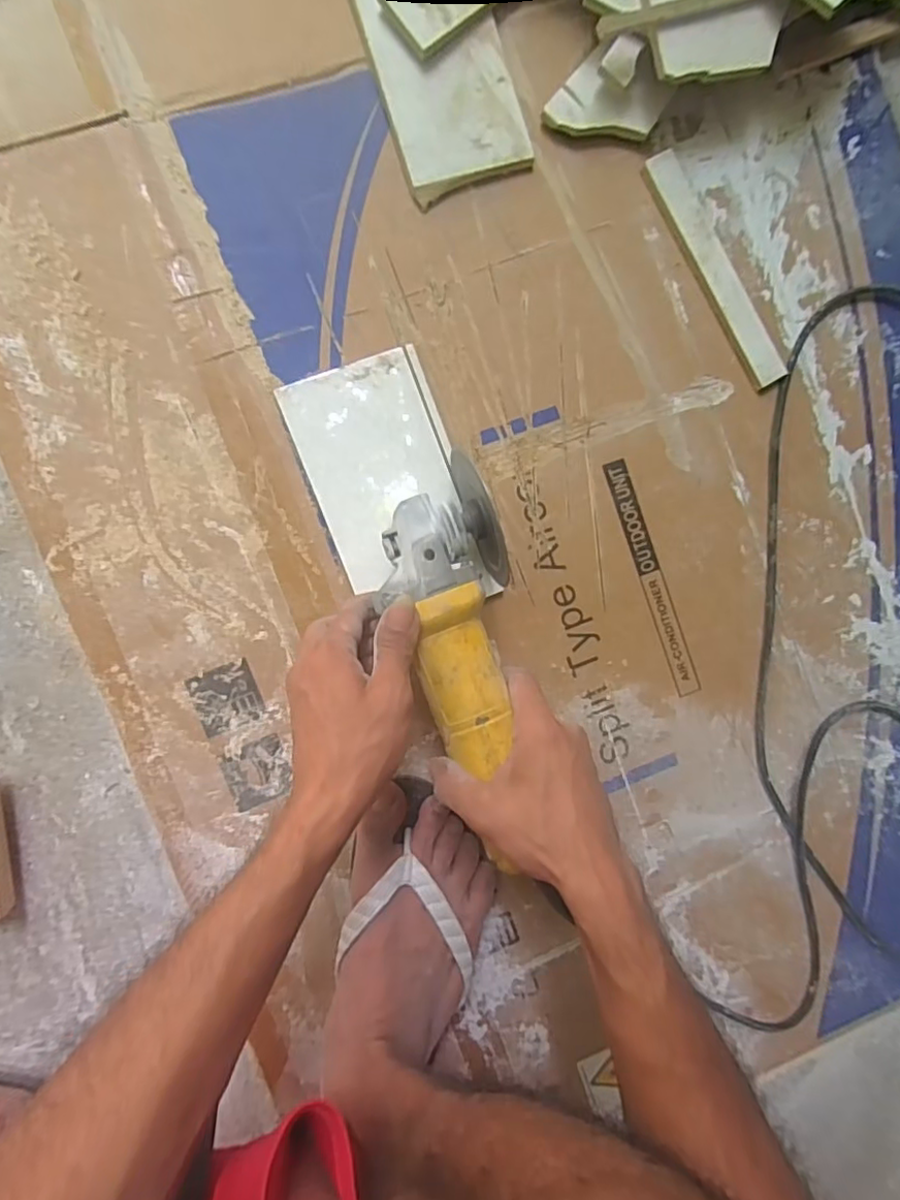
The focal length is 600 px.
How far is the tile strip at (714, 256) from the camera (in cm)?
49.3
